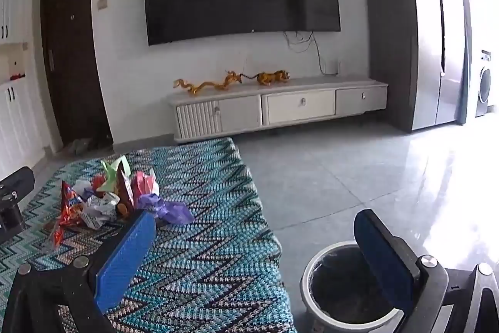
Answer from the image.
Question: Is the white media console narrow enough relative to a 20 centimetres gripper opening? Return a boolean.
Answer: False

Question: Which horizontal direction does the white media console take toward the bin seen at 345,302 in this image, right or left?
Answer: right

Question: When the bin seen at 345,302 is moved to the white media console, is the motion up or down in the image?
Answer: up

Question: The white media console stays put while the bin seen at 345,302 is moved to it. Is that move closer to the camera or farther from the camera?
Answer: farther

